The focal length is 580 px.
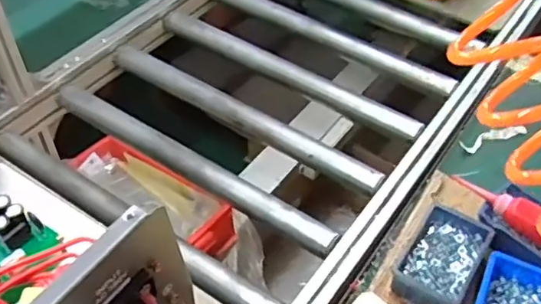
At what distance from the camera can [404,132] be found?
108.6cm

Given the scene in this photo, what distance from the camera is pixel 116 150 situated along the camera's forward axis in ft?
4.048

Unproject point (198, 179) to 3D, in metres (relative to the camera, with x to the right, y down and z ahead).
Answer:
(-0.119, 0.047, 0.962)

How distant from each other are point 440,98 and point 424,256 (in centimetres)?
46.5

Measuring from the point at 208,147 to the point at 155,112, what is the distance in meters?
0.249

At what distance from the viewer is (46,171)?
94.3cm

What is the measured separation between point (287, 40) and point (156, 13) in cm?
38.5

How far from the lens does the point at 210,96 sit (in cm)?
108.5

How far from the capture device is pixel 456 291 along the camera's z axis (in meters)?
0.742

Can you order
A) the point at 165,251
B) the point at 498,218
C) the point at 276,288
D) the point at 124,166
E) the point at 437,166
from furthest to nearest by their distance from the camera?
the point at 276,288, the point at 124,166, the point at 437,166, the point at 498,218, the point at 165,251

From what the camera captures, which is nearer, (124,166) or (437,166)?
(437,166)

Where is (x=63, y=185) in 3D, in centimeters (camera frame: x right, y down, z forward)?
(-32.8, 5.4, 92.6)

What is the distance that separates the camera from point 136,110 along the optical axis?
230.5 centimetres

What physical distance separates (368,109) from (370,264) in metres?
0.381

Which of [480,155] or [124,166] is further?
[124,166]

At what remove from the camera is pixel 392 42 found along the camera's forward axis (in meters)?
1.420

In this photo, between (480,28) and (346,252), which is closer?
(480,28)

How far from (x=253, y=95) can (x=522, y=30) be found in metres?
0.711

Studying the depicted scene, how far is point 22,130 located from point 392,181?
2.141ft

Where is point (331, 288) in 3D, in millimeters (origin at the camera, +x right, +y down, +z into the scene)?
(86, 192, 804)

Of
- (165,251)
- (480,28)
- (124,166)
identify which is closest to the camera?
(480,28)

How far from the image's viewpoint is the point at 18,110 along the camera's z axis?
1025 mm

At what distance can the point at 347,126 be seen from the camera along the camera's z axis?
130.1 centimetres
